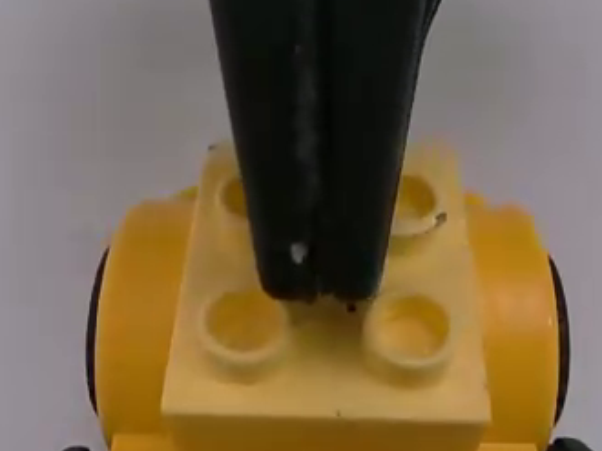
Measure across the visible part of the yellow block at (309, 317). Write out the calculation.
Real span ≈ 3.1 cm
Edge pixels: (176, 317), (477, 317)
Span in pixels = 477 − 176 = 301 px
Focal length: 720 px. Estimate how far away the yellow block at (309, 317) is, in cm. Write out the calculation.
Distance from the camera = focal length × real span ÷ span in pixels = 720 × 3.1 ÷ 301 = 7.4 cm
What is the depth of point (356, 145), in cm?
6.0
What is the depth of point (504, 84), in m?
0.151
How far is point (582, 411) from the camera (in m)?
0.109
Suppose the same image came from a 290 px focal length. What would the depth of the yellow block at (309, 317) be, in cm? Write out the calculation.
Distance from the camera = focal length × real span ÷ span in pixels = 290 × 3.1 ÷ 301 = 3.0 cm
